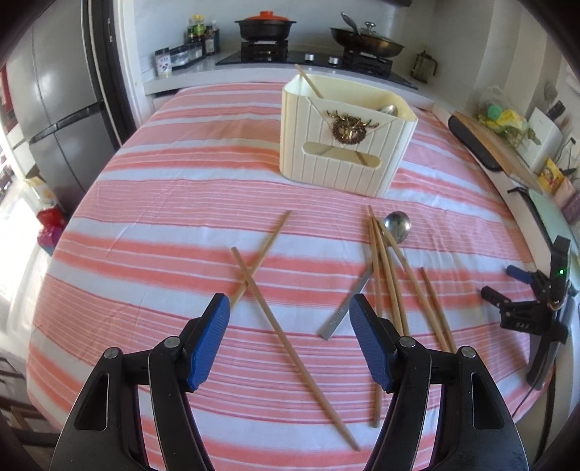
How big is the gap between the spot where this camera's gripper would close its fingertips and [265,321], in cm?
7.6

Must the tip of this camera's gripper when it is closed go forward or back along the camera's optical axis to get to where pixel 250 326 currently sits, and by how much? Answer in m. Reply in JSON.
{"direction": "forward", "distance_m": 0.058}

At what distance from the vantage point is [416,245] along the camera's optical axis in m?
0.252

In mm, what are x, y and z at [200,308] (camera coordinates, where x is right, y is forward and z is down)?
(-83, 194, 65)

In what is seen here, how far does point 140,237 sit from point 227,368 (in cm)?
18.6

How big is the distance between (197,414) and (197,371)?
13.1 cm

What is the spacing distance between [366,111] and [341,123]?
0.104 ft

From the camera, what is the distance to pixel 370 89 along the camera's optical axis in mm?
267

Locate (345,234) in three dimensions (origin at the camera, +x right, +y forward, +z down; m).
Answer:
(0.066, 0.254, -0.006)

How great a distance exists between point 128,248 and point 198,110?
1.256ft

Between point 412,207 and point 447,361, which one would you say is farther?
point 412,207

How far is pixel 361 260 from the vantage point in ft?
0.771

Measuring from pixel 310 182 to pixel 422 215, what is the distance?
6.70 inches

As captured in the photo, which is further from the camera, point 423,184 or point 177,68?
point 177,68

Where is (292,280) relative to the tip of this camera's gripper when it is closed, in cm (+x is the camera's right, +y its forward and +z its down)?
(0.5, 8.7, 0.5)

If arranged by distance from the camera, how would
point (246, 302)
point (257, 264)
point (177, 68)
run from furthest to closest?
point (177, 68)
point (257, 264)
point (246, 302)

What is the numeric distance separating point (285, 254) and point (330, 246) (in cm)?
5.1

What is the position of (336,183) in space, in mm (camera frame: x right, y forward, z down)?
(65, 288, -75)

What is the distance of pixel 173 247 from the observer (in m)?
0.229

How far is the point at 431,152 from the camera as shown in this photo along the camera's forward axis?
0.392 meters

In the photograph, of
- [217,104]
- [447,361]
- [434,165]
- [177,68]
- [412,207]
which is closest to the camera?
[447,361]

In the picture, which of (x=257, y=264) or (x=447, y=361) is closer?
(x=447, y=361)

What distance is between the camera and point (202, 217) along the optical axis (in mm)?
255

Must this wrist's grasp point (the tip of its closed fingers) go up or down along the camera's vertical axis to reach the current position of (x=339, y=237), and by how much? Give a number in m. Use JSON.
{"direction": "up", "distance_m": 0.038}

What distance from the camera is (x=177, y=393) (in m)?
0.049

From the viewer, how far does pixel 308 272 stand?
0.734 feet

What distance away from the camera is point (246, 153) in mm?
331
